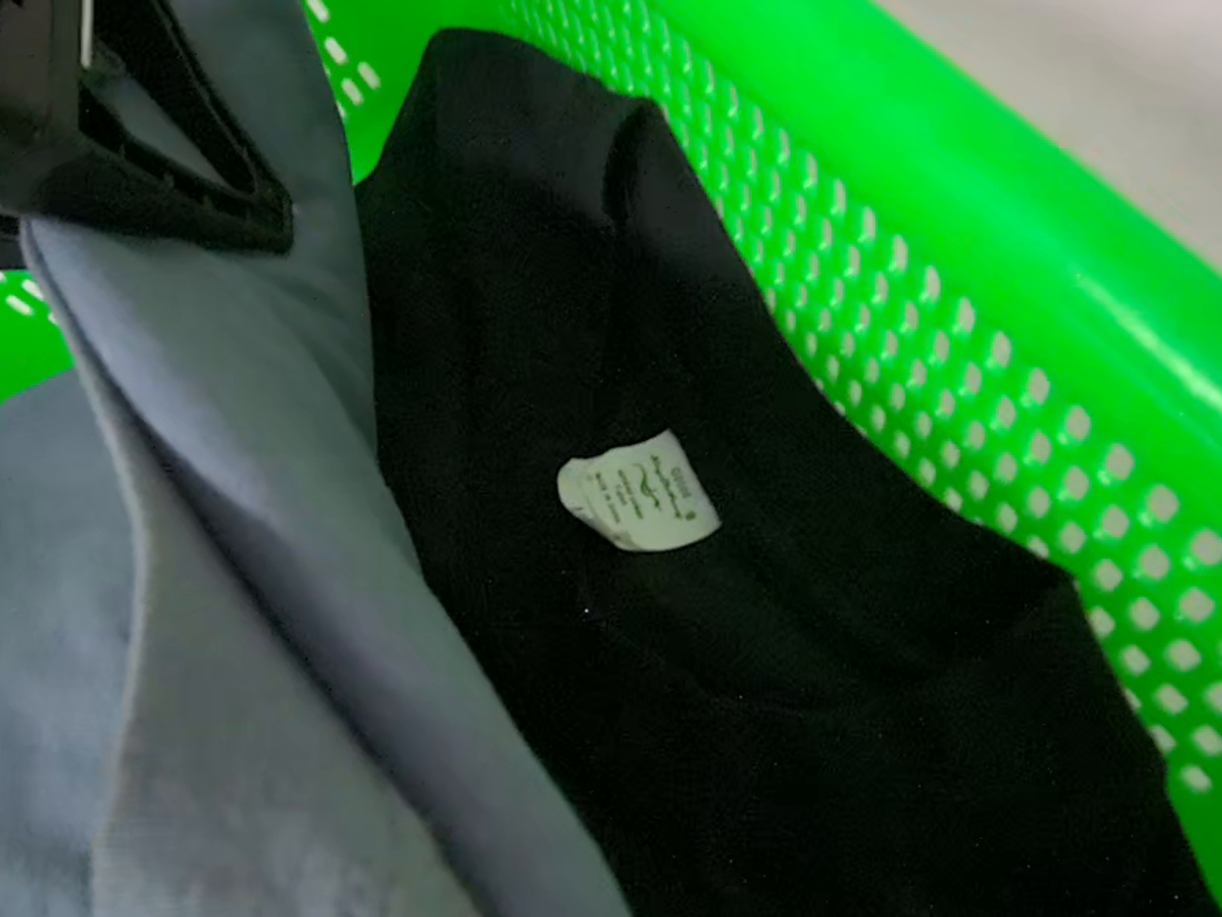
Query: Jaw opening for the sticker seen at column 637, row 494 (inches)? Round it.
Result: 1 inch
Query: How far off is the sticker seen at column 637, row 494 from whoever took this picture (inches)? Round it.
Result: 8 inches
